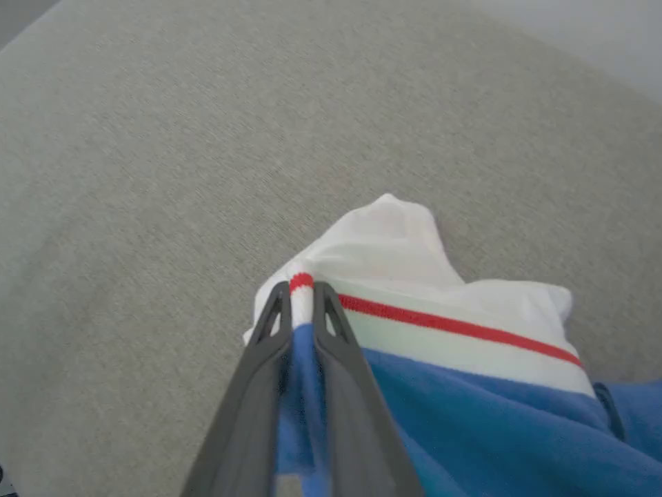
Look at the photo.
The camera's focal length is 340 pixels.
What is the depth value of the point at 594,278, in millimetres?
190
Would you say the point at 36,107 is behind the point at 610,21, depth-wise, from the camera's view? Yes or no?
no
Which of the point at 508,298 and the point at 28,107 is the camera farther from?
point at 28,107
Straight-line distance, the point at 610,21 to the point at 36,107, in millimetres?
516
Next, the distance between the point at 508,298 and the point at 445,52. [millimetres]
195
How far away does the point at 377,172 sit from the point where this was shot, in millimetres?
214
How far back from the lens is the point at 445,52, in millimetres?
260
